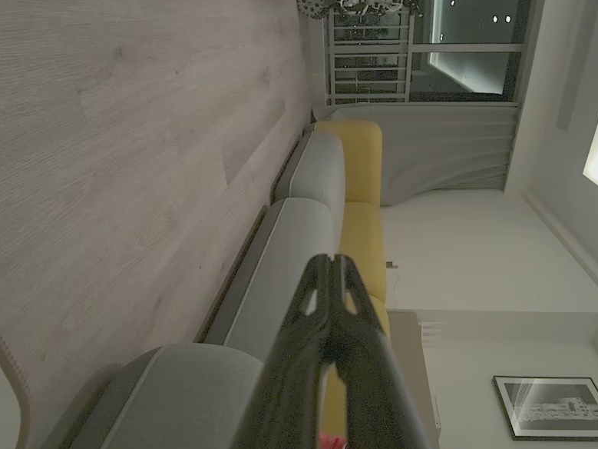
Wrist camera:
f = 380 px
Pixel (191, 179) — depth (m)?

1.2m

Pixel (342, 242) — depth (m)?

2.6m

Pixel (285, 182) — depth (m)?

2.1m

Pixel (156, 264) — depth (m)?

1.0m

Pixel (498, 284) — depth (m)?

2.6m

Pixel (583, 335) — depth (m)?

2.4m

